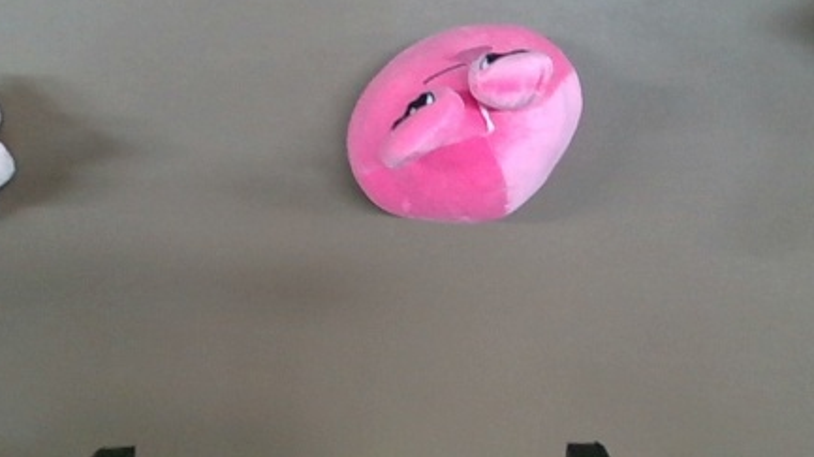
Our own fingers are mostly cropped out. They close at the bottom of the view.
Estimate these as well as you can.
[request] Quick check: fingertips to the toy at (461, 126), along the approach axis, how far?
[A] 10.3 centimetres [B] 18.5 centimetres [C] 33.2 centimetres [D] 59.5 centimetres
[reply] [C]
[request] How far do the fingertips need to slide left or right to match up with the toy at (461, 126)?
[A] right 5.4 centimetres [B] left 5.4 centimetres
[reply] [A]
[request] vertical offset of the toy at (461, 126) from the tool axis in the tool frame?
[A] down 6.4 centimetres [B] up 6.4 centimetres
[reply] [B]
